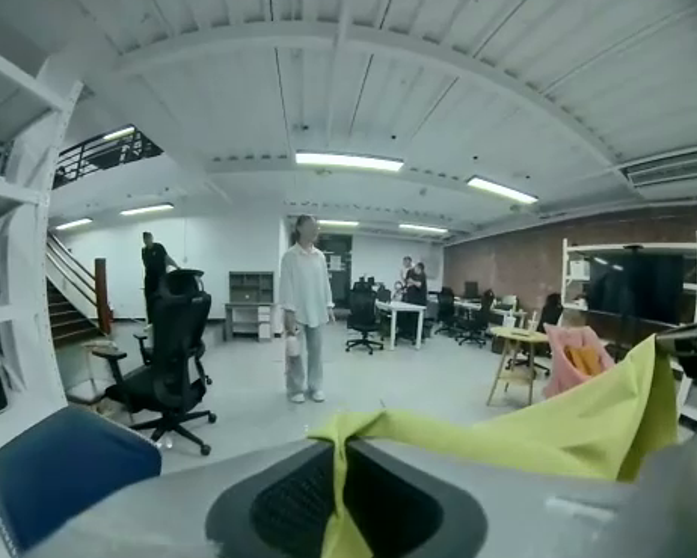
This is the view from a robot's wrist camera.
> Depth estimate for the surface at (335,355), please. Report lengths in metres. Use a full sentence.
The camera's distance to the surface at (335,355) comes out to 3.15 meters.
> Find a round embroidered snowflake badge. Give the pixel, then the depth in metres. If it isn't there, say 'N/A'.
N/A
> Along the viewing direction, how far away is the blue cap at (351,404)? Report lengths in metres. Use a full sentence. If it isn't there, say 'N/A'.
N/A
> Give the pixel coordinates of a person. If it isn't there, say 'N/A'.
(305,306)
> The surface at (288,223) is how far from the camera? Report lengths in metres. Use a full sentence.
The surface at (288,223) appears at a camera distance of 5.13 meters.
